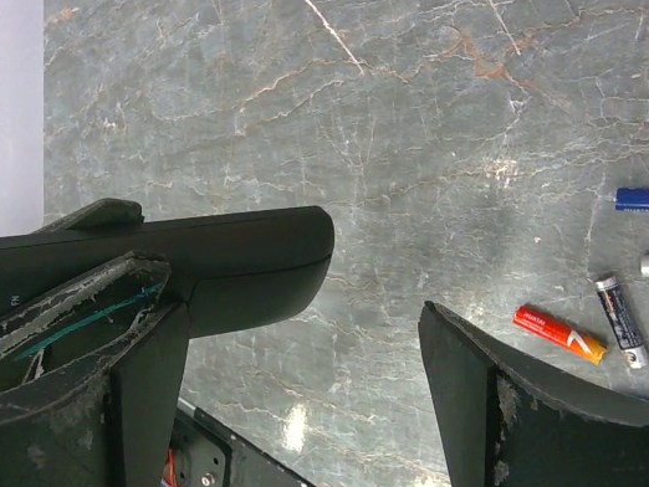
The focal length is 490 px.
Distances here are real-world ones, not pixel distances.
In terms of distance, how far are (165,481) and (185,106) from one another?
0.363 metres

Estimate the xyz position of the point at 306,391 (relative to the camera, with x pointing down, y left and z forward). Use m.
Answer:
(0.107, 0.013, 0.348)

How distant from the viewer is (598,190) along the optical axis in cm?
23.0

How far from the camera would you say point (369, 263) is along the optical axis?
1.003ft

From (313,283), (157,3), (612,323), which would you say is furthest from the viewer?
(157,3)

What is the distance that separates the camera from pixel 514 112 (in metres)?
0.248

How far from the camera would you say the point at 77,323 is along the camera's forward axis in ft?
0.393

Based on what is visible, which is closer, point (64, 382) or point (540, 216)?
point (64, 382)

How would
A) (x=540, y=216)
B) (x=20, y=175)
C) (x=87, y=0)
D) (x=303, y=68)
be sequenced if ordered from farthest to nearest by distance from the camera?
(x=20, y=175)
(x=87, y=0)
(x=303, y=68)
(x=540, y=216)

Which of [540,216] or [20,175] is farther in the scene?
[20,175]

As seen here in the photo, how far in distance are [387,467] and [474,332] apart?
23.4cm

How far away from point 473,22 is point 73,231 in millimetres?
221

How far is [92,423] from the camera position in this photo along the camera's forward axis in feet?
0.269

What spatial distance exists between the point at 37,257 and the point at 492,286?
218 millimetres

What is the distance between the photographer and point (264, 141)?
344 mm

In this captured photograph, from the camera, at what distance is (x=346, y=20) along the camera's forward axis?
0.296 m

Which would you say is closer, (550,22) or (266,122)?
(550,22)

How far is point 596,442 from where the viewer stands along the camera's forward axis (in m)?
0.062

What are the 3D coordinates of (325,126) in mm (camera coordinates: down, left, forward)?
(-75, 0, 313)

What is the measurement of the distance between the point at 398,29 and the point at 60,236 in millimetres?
224

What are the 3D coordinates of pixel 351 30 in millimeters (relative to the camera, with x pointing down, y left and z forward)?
(-128, -16, 295)

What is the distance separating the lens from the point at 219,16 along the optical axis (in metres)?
0.356

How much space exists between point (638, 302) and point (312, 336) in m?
0.194
